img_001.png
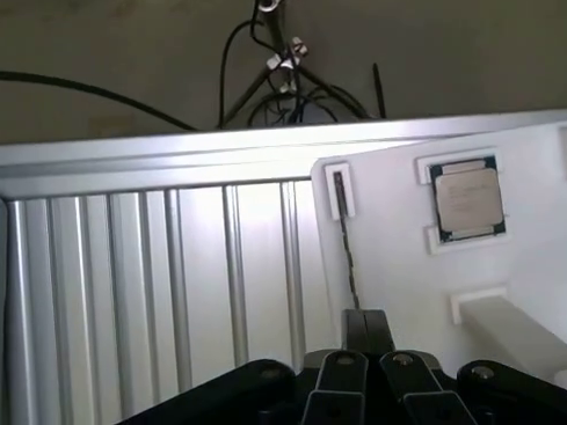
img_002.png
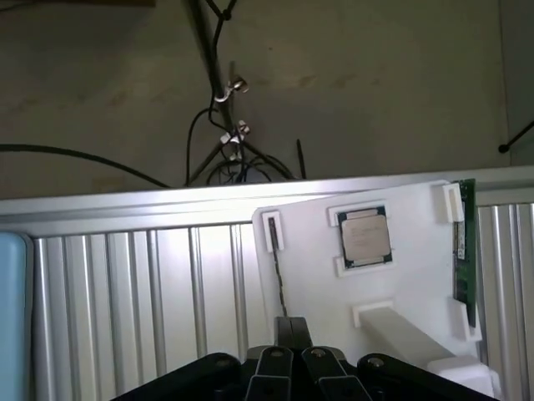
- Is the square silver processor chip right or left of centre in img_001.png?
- right
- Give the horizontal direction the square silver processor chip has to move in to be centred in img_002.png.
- left
